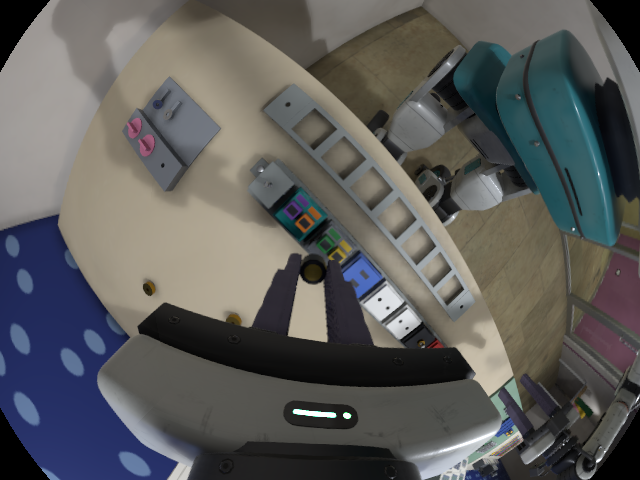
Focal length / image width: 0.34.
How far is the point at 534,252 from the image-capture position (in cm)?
114.8

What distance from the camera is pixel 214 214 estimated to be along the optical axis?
0.921 ft

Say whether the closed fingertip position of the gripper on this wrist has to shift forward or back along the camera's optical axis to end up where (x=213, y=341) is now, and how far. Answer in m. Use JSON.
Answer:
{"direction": "back", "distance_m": 0.146}

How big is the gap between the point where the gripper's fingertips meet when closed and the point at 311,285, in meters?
0.107

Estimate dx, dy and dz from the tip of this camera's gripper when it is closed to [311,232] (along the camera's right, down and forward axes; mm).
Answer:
(-4, -36, 53)

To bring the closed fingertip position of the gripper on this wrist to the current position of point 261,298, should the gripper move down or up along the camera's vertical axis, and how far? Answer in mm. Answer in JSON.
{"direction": "down", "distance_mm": 61}

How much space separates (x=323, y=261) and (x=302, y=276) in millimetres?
24

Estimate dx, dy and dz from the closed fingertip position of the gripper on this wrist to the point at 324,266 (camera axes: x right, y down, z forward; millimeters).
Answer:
(11, -4, -14)

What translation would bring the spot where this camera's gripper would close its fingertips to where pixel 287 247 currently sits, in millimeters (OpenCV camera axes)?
(-38, -17, 86)

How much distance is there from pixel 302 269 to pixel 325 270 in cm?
2.1

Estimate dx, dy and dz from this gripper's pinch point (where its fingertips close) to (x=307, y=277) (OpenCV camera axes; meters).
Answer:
(-0.005, 0.007, -0.012)

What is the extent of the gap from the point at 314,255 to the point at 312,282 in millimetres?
25

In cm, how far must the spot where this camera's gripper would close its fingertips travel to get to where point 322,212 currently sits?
7.0

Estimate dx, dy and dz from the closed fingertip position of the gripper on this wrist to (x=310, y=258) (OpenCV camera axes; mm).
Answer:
(-2, -11, -13)

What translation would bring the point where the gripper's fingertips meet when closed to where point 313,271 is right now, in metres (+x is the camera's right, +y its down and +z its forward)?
(0.001, 0.001, -0.014)

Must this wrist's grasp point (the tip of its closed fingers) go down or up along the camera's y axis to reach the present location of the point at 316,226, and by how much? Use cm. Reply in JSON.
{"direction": "up", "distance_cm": 4.3}

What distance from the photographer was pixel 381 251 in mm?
295

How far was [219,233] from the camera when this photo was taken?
28.7 cm

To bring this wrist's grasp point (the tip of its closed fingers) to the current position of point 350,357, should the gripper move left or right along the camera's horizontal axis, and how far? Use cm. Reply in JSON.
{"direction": "right", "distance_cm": 1.7}

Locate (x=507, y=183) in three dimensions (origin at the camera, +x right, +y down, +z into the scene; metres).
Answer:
(0.525, -0.158, 0.435)
